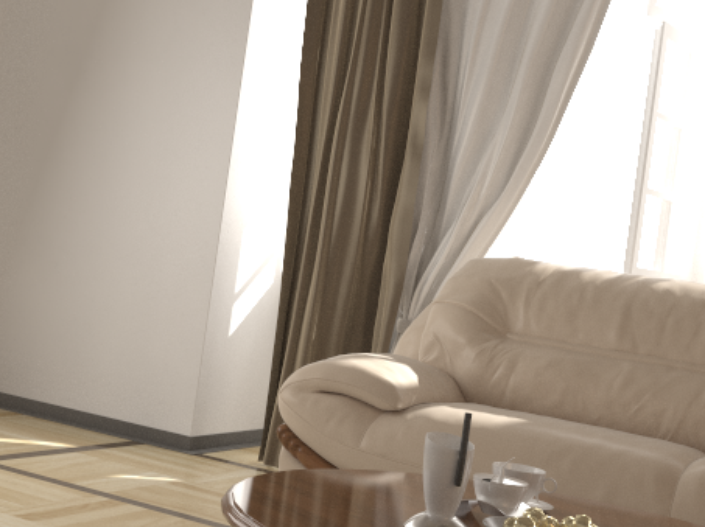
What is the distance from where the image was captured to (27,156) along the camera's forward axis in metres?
5.64

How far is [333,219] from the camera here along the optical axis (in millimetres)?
5149

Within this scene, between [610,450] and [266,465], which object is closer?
[610,450]

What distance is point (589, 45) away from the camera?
16.0 feet

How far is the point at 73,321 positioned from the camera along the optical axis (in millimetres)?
5499

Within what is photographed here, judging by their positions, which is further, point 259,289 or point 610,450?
point 259,289

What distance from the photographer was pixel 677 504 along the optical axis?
3303mm

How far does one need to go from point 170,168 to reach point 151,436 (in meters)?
1.04

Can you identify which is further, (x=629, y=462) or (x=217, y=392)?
(x=217, y=392)

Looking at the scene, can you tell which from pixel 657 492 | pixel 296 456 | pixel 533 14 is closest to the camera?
pixel 657 492

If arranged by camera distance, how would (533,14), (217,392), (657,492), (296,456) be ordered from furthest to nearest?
(217,392) > (533,14) > (296,456) > (657,492)

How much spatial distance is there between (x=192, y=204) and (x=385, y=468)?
199 centimetres

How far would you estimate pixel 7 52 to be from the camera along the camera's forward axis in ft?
18.8

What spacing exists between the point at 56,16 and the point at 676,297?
2.89 metres

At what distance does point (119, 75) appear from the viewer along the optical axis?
5.47 m

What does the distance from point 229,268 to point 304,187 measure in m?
0.43

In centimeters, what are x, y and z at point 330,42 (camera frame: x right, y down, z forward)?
(-8, -84, 521)

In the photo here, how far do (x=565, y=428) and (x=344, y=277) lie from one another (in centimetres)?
171

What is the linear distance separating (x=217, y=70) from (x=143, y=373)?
1.21 metres

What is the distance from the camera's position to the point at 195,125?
531cm

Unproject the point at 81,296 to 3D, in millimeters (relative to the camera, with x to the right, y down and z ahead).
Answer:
(-1088, 133, 5490)

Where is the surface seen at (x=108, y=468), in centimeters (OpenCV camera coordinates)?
(-83, 69, 465)

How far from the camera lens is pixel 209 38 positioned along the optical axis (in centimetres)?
530
